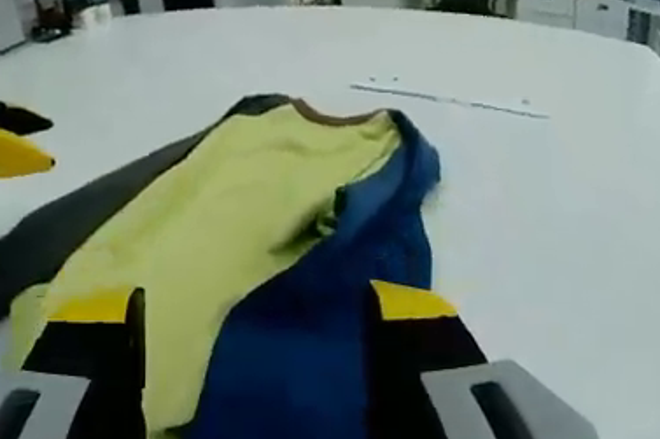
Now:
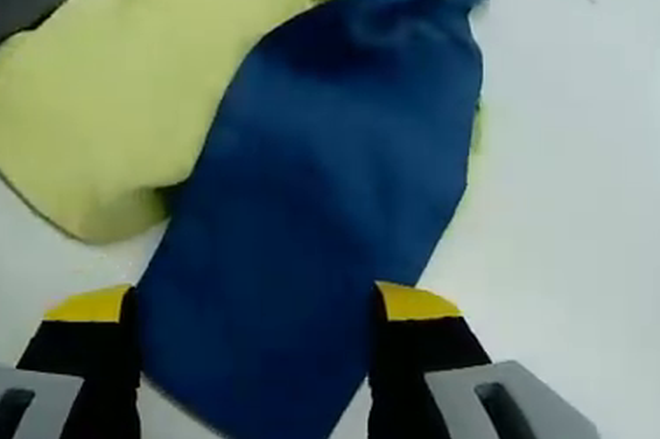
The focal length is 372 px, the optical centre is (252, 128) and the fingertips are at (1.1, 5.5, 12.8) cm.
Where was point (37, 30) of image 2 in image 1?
[51, 284]
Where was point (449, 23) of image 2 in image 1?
[403, 231]
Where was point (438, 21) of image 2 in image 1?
[393, 234]
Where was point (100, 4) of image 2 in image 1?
[100, 262]
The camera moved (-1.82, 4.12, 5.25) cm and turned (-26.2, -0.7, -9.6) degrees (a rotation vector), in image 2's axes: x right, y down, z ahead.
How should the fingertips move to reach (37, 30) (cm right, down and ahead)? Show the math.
In image 1: (51, 284)
Lens distortion: too large to triangulate
Depth ≈ 20.7 cm
Right of the camera ≈ -14.0 cm
Down from the camera ≈ -6.4 cm
From the fingertips = (right, down, depth) − fingertips = (-14.0, -6.4, 20.7) − (1.1, 5.5, 12.8) = (-15.1, -11.9, 7.9) cm
Between the fingers? no
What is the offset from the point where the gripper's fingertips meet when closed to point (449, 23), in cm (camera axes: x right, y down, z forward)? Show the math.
In image 1: (403, 231)
Lens distortion: too large to triangulate
Depth ≈ 20.6 cm
Right of the camera ≈ 12.5 cm
Down from the camera ≈ -6.7 cm
From the fingertips = (right, down, depth) − fingertips = (12.5, -6.7, 20.6) − (1.1, 5.5, 12.8) = (11.4, -12.2, 7.8) cm
Between the fingers? no
